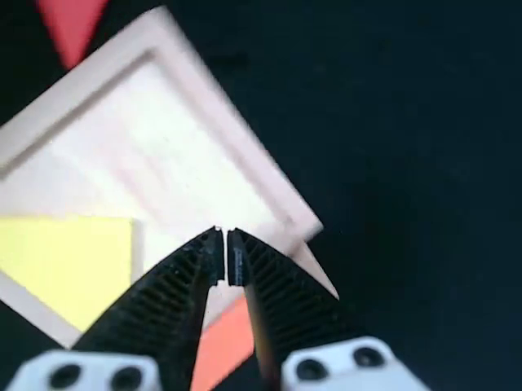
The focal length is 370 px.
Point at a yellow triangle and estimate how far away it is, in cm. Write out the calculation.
Position in the image: (68, 264)
Endpoints: (66, 218), (66, 321)
Size in pixels = 321 − 218 = 103 px
Real size ≈ 4.5 cm
Distance from the camera = focal length × real size ÷ size in pixels = 370 × 4.5 ÷ 103 = 16.2 cm
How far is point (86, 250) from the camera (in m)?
0.155
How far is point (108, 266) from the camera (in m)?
0.159
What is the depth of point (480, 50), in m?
0.188
